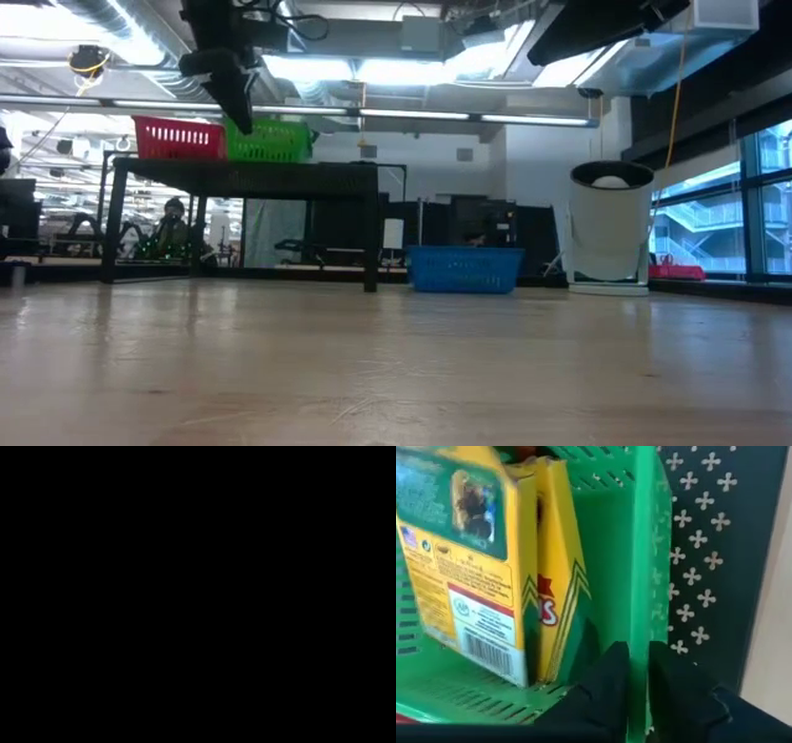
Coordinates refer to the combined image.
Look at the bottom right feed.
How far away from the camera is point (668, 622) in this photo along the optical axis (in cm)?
14.9

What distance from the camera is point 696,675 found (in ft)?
0.257

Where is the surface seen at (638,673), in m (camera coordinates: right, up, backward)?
(0.013, -0.023, -0.096)

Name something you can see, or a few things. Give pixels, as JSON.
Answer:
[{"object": "green basket", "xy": [638, 531]}]

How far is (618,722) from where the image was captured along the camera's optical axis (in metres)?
0.063

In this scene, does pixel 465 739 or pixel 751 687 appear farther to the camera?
pixel 751 687

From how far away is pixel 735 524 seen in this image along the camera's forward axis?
134mm

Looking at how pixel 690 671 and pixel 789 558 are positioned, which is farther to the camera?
pixel 789 558

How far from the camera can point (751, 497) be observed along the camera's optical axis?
0.131 meters

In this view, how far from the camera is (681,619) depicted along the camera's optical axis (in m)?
0.146

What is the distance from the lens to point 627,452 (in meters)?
0.132

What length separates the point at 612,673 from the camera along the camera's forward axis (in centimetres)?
8.0

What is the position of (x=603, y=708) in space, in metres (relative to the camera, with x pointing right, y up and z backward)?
(0.002, -0.021, -0.063)

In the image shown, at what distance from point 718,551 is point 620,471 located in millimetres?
53

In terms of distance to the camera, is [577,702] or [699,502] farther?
[699,502]

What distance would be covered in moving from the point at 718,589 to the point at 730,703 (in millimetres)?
80

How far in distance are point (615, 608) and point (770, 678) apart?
0.177 m

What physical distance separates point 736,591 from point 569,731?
117mm
